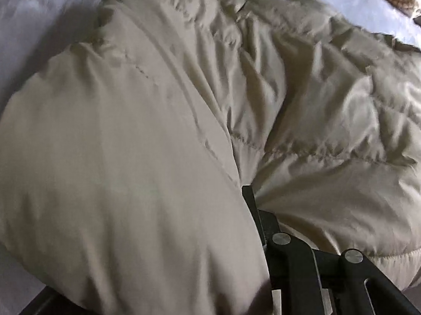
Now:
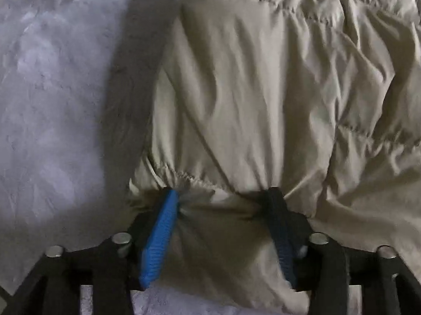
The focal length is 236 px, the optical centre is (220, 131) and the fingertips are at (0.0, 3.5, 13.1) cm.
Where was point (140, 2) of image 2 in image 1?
[68, 24]
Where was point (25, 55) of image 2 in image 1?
out of view
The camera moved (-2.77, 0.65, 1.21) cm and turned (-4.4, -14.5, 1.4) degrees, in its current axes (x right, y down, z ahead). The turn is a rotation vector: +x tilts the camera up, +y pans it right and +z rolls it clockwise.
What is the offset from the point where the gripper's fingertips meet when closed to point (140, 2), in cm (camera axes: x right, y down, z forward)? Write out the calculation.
Match in image 1: (68, 24)
Lens distortion: too large to triangulate
Depth ≈ 19.7 cm
Right of the camera ≈ -7.9 cm
Down from the camera ≈ -12.7 cm
From the fingertips = (right, down, depth) - fingertips = (-7.9, -12.7, 19.7) - (0.0, 3.5, 13.1) = (-7.9, -16.2, 6.6) cm
Between the fingers? no
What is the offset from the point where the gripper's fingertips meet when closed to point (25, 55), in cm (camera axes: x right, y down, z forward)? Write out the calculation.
Match in image 1: out of view, so can't triangulate
Depth ≈ 16.2 cm
Right of the camera ≈ -19.1 cm
Down from the camera ≈ -7.5 cm
From the fingertips = (right, down, depth) - fingertips = (-19.1, -7.5, 16.2) - (0.0, 3.5, 13.1) = (-19.1, -11.0, 3.1) cm
Between the fingers? no
